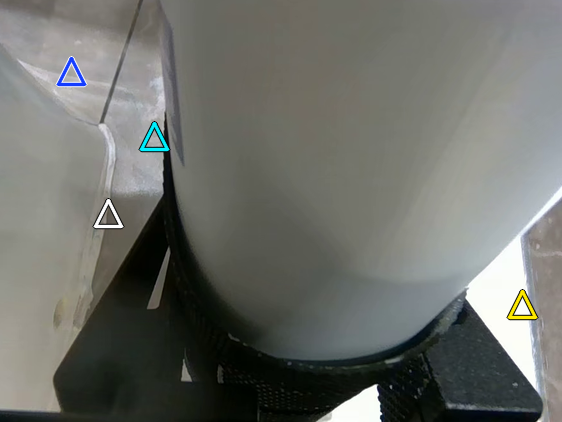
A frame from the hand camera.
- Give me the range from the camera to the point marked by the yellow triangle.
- 32.9 cm.
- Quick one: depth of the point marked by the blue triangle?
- It's about 31.1 cm away.
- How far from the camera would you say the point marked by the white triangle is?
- Somewhere near 27.9 cm.
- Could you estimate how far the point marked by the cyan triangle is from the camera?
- 31.2 cm from the camera.
